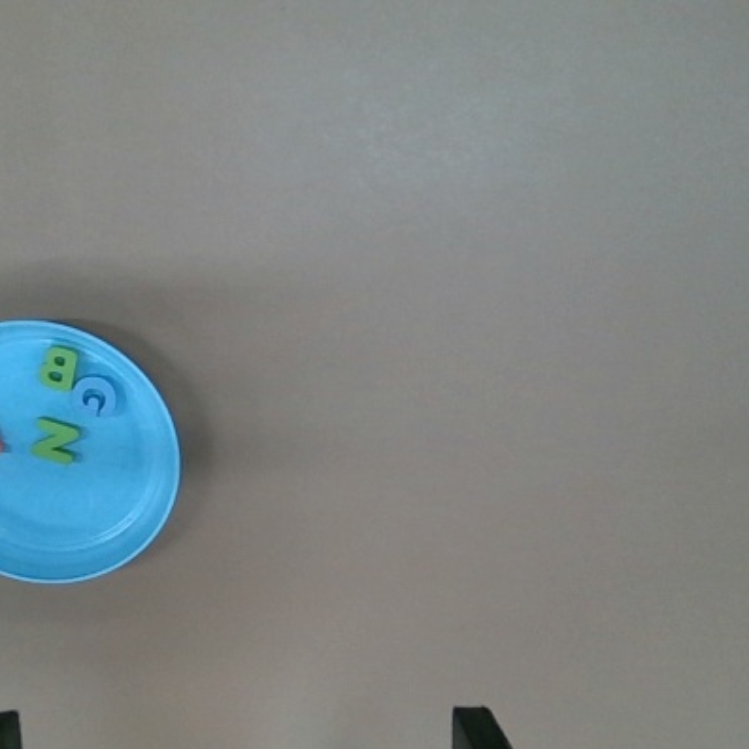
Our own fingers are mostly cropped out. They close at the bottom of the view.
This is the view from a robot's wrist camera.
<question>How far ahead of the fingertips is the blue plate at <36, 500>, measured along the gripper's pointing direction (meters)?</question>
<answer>Approximately 0.388m.</answer>
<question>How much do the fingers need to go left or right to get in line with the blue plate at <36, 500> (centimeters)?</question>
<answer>17.3cm to the left.</answer>
